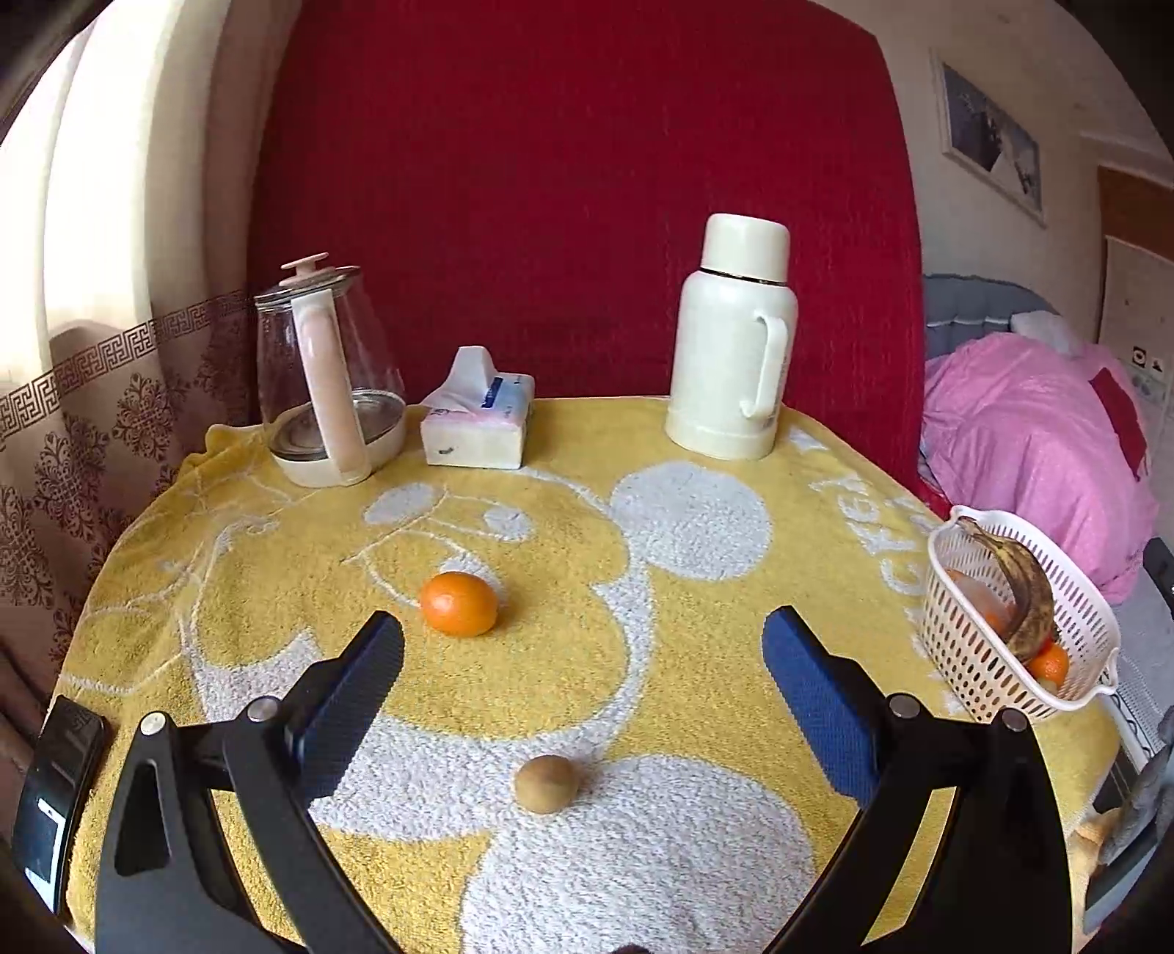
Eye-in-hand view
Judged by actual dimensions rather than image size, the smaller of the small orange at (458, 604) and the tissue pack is the small orange.
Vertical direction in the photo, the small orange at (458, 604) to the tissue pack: up.
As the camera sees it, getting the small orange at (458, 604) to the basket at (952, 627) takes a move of 0.281 meters right, 0.018 meters down and 0.048 meters back.
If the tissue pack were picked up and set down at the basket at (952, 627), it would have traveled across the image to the right.
